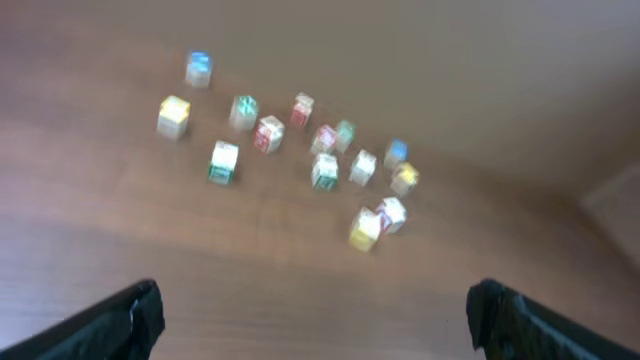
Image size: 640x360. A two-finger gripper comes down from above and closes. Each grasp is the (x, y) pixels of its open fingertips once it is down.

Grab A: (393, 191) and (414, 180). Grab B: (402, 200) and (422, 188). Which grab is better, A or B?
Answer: A

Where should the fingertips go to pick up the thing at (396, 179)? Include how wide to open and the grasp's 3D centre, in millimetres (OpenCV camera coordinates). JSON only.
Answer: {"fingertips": [[390, 174], [414, 193]], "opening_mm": 56, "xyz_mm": [149, 5, 590]}

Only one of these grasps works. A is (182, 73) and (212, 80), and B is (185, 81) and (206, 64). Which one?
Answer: A

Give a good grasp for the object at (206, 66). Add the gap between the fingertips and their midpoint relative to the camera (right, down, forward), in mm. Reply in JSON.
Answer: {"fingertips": [[178, 65], [219, 81]], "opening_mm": 72, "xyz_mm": [-211, -188, 565]}

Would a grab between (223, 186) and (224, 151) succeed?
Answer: Yes

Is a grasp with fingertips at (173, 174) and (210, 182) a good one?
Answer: No

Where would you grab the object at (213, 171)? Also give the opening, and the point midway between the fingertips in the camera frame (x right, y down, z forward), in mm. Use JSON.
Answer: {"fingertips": [[202, 162], [240, 172]], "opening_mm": 50, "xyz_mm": [-131, -18, 431]}

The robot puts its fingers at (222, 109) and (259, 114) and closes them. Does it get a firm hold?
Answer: Yes

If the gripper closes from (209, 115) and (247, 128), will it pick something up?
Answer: No

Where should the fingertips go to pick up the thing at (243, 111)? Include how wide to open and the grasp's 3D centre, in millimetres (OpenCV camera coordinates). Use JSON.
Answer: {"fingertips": [[225, 110], [260, 122]], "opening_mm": 60, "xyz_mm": [-125, -105, 528]}

